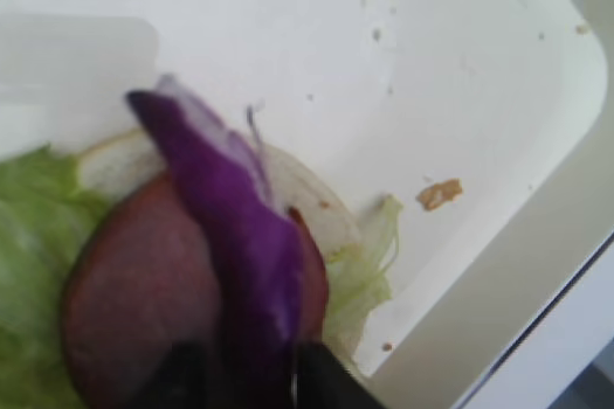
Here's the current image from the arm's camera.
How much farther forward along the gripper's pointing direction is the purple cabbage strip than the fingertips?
Around 0.5 cm.
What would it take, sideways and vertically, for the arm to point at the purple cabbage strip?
Left 0.7 cm, then up 4.5 cm.
